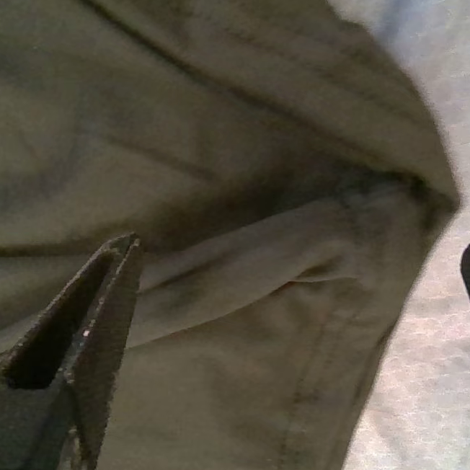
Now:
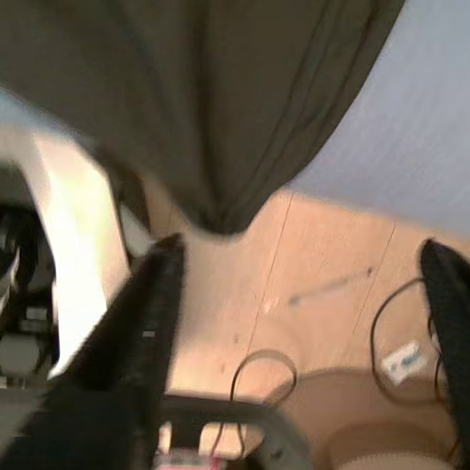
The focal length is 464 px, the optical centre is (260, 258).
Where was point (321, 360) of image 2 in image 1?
out of view
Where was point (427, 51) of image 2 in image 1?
out of view
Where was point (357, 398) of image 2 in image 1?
out of view
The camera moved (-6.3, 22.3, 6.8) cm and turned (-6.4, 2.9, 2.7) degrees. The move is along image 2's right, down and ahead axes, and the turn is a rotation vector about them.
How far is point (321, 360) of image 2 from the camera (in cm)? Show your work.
Match in image 1: out of view, so can't triangulate
Depth by eye ~ 84.5 cm
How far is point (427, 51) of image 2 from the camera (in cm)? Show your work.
Match in image 1: out of view, so can't triangulate
Depth by eye ~ 17.7 cm
